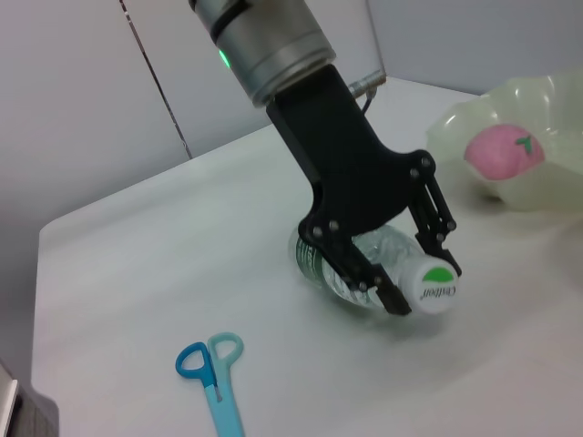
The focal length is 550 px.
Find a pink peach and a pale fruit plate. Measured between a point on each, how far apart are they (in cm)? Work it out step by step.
Pink peach: pixel (500, 150), depth ≈ 47.6 cm
Pale fruit plate: pixel (547, 96), depth ≈ 56.8 cm
Offset in the image plane ≈ 10.5 cm
Depth offset = 56.8 - 47.6 = 9.2 cm
Total distance = √(offset in the image plane² + depth offset²) = √(10.5² + 9.2²) = 14.0 cm
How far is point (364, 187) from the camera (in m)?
0.310
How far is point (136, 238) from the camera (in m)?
0.682
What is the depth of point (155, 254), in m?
0.629
